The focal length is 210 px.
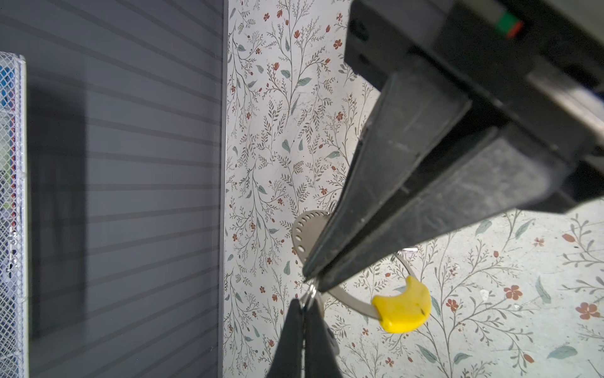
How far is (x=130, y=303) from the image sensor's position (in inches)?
17.89

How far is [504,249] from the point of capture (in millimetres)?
285

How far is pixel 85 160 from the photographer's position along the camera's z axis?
38.4 cm

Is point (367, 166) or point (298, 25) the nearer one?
point (367, 166)

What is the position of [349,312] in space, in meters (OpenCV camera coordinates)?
(0.091, 0.219, 0.403)

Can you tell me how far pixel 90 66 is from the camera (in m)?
0.38

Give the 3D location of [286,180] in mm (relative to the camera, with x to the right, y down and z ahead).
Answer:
(-35, -19, 477)

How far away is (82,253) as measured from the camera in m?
0.39

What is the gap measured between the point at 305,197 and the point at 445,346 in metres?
0.32

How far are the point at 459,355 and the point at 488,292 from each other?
0.333 ft

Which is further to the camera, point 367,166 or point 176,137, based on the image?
point 176,137

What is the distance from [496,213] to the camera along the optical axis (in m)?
0.06

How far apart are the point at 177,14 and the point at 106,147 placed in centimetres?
33.7

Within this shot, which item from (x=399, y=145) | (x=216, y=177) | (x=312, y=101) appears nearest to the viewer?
(x=399, y=145)

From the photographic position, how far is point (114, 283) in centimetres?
43.0

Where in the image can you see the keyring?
(355,303)

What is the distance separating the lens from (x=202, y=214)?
58.8 centimetres

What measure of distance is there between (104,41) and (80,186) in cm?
25.7
